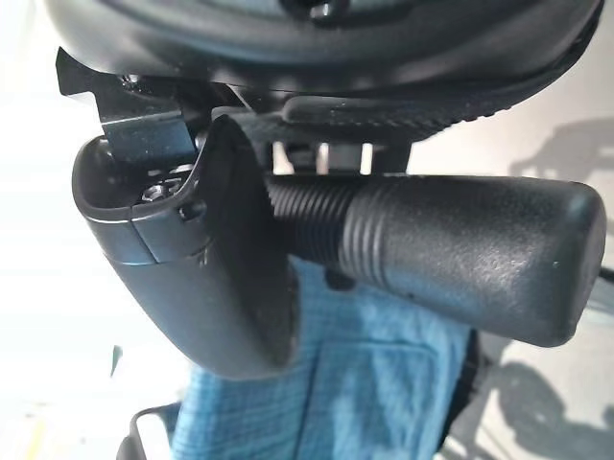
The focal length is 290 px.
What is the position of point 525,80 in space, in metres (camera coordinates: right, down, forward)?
(0.042, -0.031, 0.055)

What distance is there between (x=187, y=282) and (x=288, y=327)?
0.038 metres

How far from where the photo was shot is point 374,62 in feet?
0.160

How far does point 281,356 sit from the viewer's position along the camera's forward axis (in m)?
0.088

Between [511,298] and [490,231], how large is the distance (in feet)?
0.042

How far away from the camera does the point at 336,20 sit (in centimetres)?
4.3

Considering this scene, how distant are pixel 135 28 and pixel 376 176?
0.184 feet

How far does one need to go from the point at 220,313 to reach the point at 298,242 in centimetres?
2.8

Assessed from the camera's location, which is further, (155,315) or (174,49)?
(155,315)

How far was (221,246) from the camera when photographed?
2.42 inches

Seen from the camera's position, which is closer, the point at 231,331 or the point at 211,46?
the point at 211,46

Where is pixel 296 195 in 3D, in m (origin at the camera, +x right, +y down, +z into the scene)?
(-0.003, -0.012, 0.082)

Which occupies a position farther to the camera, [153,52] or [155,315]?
[155,315]

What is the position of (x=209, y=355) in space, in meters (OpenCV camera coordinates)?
(-0.027, 0.032, 0.080)

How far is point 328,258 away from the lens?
0.078 m

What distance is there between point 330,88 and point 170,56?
0.027 meters

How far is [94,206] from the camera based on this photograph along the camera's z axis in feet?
0.183

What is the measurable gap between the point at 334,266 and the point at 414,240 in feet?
0.078

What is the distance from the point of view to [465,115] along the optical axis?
0.204ft

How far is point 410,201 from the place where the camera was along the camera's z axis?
0.065 meters

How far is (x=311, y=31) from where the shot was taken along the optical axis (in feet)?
0.143
